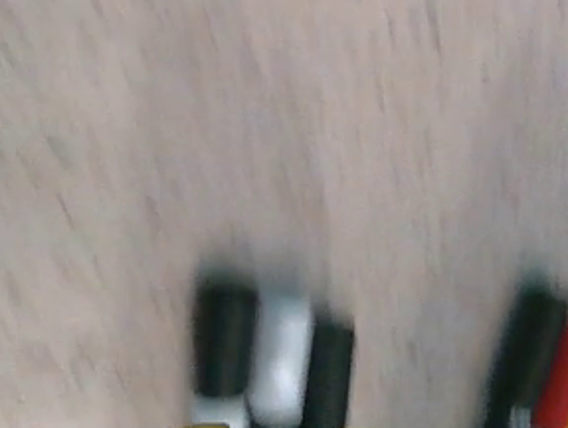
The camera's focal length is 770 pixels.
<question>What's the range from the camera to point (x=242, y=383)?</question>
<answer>20 centimetres</answer>
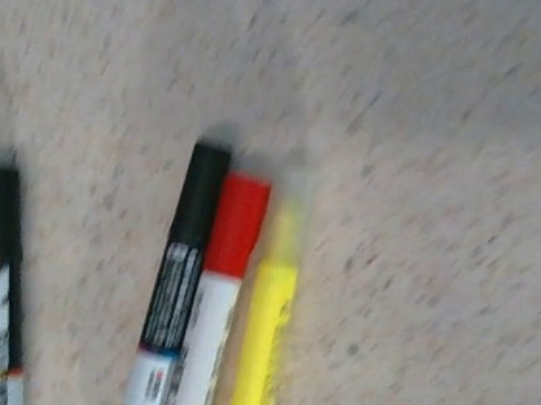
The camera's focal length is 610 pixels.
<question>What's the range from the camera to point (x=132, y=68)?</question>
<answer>25 centimetres</answer>
